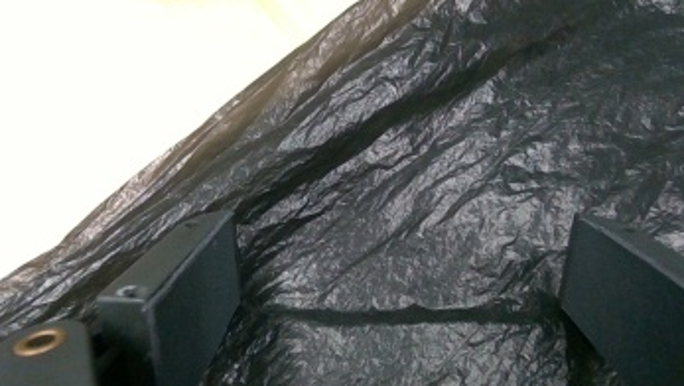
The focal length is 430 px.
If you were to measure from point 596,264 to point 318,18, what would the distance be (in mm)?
124

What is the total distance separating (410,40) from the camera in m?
0.152

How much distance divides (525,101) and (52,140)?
0.161 meters

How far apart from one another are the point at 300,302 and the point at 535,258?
7.2cm

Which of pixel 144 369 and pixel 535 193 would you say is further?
pixel 535 193

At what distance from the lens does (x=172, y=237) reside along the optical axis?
8.6cm

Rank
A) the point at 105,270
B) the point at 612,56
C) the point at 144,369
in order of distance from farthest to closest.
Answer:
the point at 612,56 → the point at 105,270 → the point at 144,369

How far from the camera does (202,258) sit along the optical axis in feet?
0.265

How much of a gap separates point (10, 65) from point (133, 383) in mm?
139

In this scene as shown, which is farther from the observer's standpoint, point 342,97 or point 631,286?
point 342,97

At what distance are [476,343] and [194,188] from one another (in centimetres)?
9.8

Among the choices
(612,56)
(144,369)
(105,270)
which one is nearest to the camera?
(144,369)

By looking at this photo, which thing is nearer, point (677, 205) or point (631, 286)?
point (631, 286)

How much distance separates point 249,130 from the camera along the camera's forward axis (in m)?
0.142

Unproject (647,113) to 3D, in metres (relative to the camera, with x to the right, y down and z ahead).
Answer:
(0.110, -0.029, 0.150)

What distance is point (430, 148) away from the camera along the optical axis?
14.6 centimetres

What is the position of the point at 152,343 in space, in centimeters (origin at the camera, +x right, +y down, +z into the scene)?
(-2.8, 2.3, 6.5)

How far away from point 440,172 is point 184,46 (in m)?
0.101

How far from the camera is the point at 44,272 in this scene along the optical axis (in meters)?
0.124

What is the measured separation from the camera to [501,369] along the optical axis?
4.76 inches

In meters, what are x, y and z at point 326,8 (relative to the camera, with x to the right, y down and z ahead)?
(-0.006, -0.069, 0.162)

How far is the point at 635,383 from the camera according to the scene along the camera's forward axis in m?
0.082

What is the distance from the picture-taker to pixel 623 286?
0.084 meters
